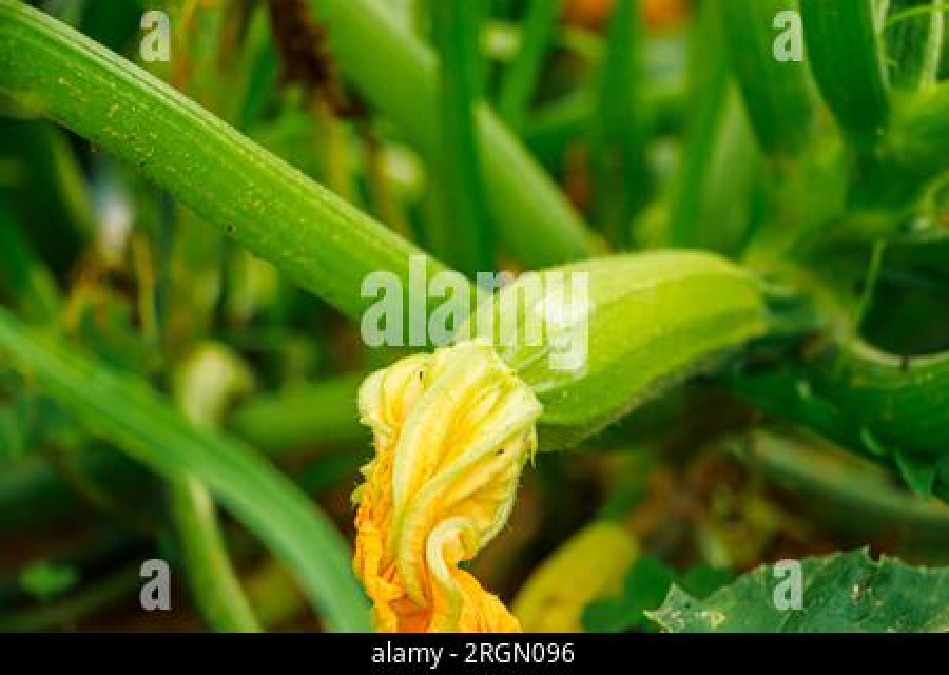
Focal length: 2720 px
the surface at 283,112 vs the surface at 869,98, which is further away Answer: The surface at 283,112, it's more distant.
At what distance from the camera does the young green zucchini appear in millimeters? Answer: That's 939 millimetres.
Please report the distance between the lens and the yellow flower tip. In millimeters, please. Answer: About 827 millimetres from the camera.
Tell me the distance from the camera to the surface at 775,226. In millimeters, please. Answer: The depth is 1101 millimetres.
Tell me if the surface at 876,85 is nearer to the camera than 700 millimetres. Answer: No
